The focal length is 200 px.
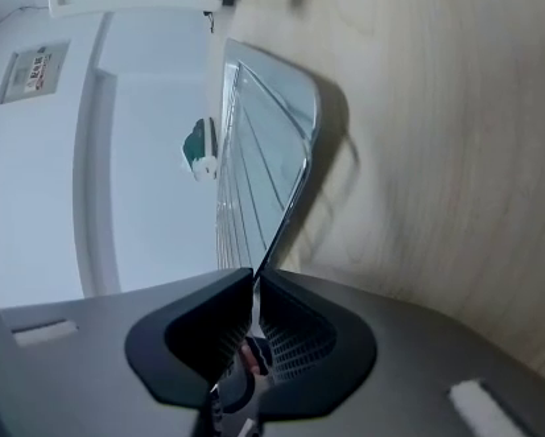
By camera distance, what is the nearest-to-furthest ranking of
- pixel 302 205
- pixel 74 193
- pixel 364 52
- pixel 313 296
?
1. pixel 364 52
2. pixel 313 296
3. pixel 302 205
4. pixel 74 193

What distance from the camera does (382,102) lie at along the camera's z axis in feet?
0.191

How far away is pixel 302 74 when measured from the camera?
0.326 ft

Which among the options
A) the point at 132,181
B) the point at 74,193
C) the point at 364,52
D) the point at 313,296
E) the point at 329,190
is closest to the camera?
the point at 364,52

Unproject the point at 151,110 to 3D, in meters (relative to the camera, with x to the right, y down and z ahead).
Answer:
(-0.750, -0.636, 0.978)

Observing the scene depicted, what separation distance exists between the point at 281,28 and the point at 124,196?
3.972 feet

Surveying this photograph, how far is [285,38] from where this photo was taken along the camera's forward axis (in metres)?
0.101

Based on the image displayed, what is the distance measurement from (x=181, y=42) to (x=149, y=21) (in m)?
0.314

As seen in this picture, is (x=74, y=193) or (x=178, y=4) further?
(x=74, y=193)

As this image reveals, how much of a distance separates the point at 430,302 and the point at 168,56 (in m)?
1.540

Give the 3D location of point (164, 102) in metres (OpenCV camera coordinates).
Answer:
(-0.680, -0.700, 1.002)

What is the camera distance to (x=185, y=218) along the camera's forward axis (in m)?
1.106

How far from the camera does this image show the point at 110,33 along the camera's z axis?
28.20 inches

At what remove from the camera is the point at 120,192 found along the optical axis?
959 mm

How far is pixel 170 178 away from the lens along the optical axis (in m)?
1.061

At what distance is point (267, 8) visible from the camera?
110 millimetres

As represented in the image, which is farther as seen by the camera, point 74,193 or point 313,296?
point 74,193

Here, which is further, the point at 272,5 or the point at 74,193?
the point at 74,193

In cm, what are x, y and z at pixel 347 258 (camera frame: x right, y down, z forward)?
(4.1, 2.3, 11.0)

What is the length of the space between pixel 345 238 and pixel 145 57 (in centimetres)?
151.4

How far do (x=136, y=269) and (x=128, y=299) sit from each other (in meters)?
1.215

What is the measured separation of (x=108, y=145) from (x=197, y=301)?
1.314m

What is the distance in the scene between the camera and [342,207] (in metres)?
0.109
